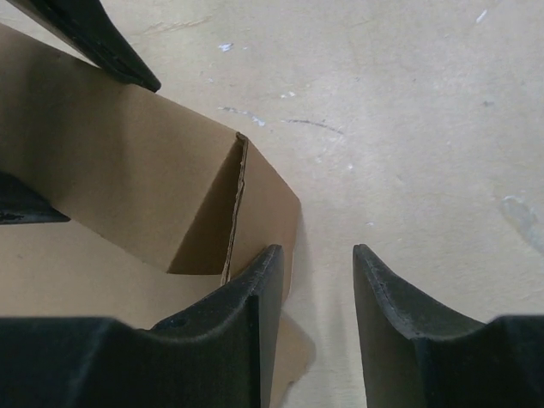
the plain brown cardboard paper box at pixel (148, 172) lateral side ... Left
